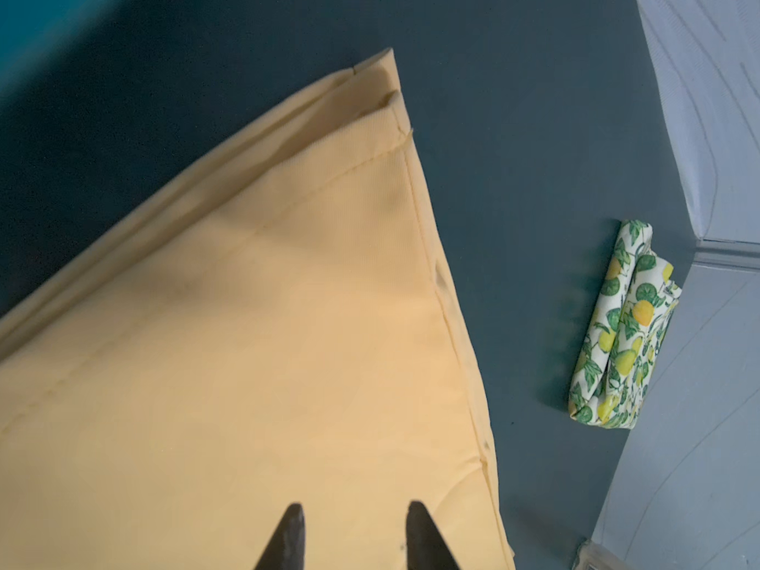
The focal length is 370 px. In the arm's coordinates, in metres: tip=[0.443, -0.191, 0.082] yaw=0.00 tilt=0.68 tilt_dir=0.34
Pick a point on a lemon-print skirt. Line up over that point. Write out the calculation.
Lemon-print skirt: pixel (623, 331)
Spot straight below the gripper: (248, 423)
Error right in the image ≈ 0.351 m
Error up in the image ≈ -0.025 m, ignoring height (the point only appears above the landing spot because of the viewpoint)
Image right, in the arm's axes = (cos(yaw), sin(yaw)) = (cos(0.00), sin(0.00)) = (1.000, 0.000)
Image up, in the arm's axes = (-sin(yaw), cos(yaw)) = (0.000, 1.000)
Move = error right * image right + error up * image up = 0.351 * (1.000, 0.000) + (-0.025) * (0.000, 1.000) = (0.351, -0.025) m
New position = tip + move = (0.443, -0.191) + (0.351, -0.025) = (0.794, -0.216) m
Length of the move = sqrt(0.351^2 + (-0.025)^2) = 0.352 m
Lined up to begin with (within 0.02 m)? 0.352 >= 0.02, so no
